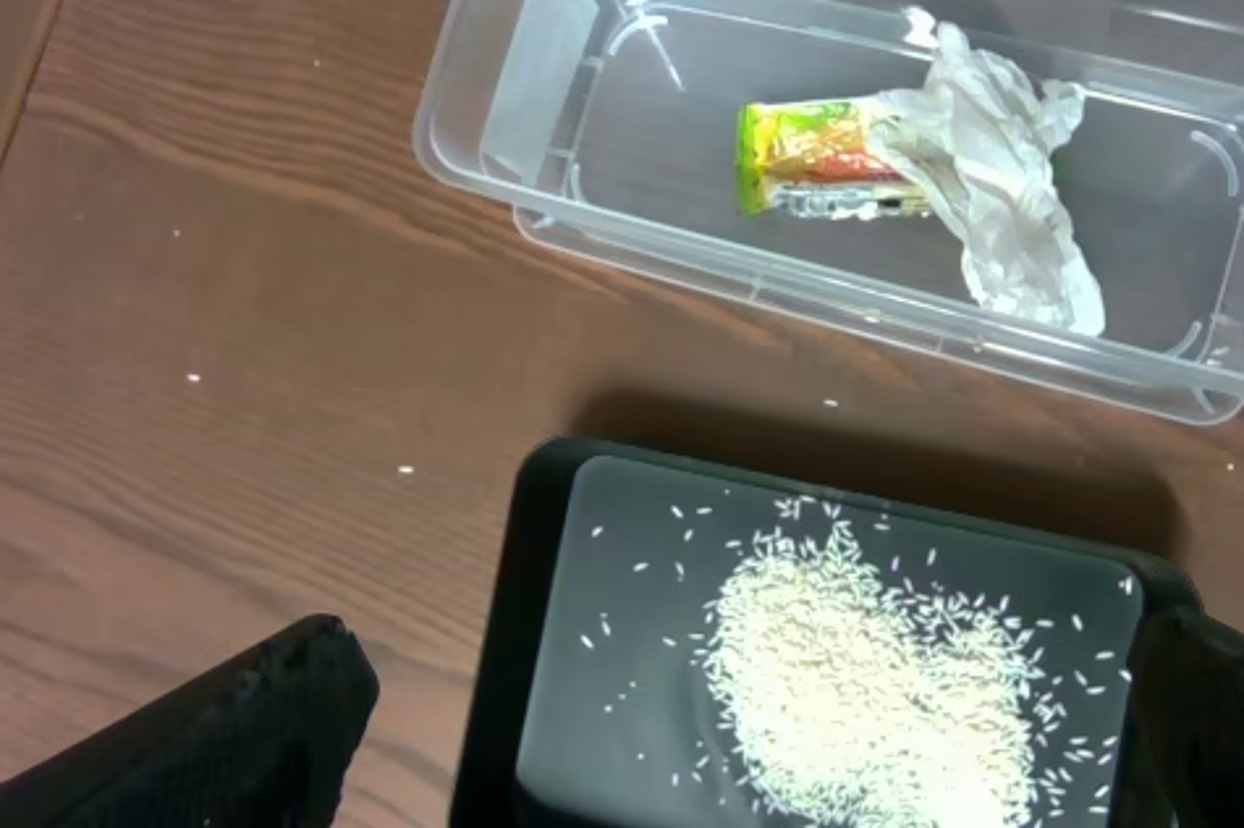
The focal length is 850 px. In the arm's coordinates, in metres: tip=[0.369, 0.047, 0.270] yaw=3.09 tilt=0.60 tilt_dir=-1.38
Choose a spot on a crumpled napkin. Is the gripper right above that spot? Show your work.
Crumpled napkin: pixel (1009, 184)
Going straight down, the gripper lands at: (836, 515)
Gap right in the picture ~ 0.067 m
Gap up in the picture ~ 0.126 m
Picture right, in the arm's axes = (cos(yaw), sin(yaw)) = (cos(3.09), sin(3.09)) = (-0.999, 0.052)
Picture up, in the arm's axes = (-sin(yaw), cos(yaw)) = (-0.052, -0.999)
Move = gap right * picture right + gap up * picture up = 0.067 * (-0.999, 0.052) + 0.126 * (-0.052, -0.999) = (-0.073, -0.122) m
New position = tip + move = (0.369, 0.047) + (-0.073, -0.122) = (0.296, -0.075) m
Distance to move = sqrt((-0.073)**2 + (-0.122)**2) = 0.142 m
Lined up (within 0.02 m)? 0.142 >= 0.02, so no
